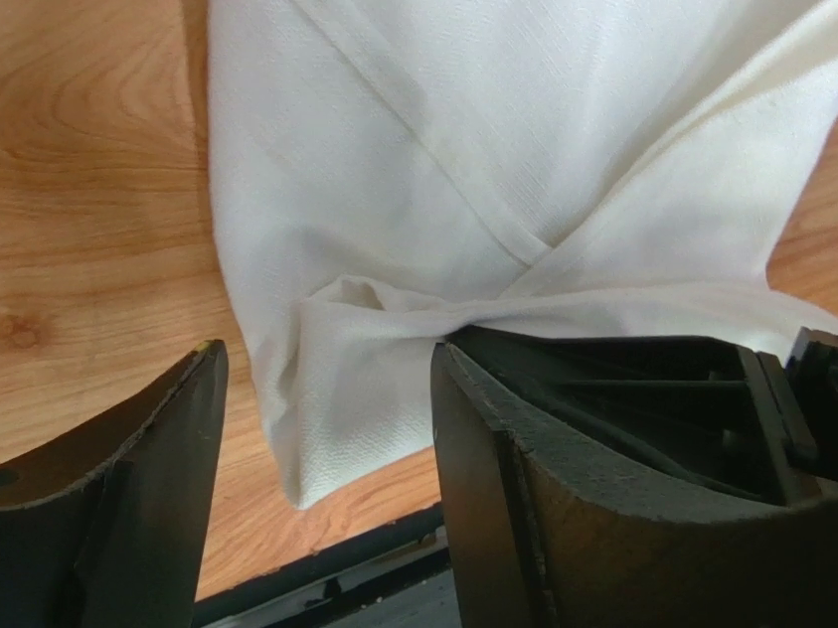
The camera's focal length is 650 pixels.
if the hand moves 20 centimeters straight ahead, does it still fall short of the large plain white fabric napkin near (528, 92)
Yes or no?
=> no
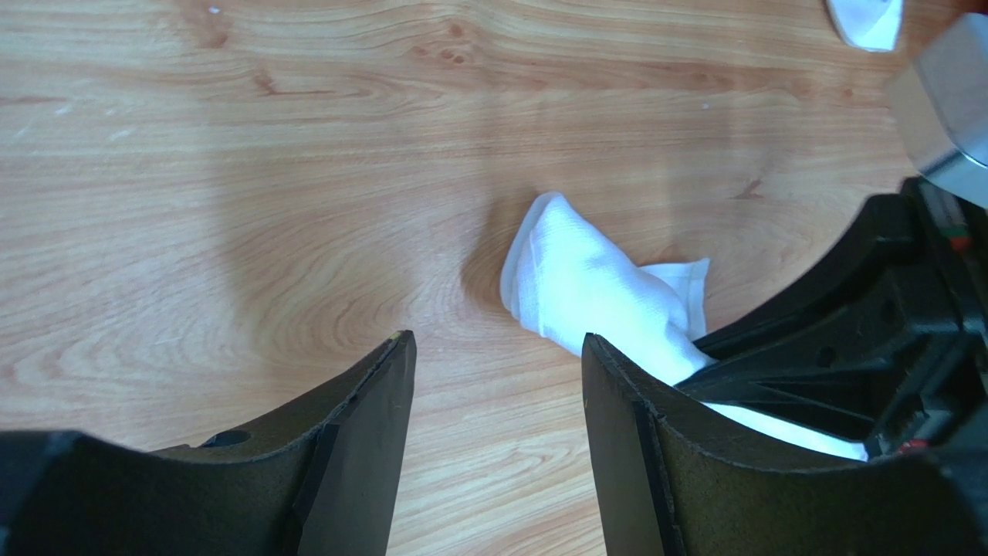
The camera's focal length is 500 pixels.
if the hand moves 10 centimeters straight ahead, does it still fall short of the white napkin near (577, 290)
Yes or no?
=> no
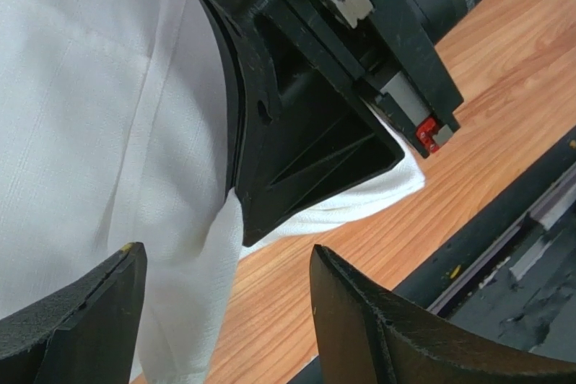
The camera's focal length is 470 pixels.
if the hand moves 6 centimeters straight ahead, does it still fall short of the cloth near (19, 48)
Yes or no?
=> yes
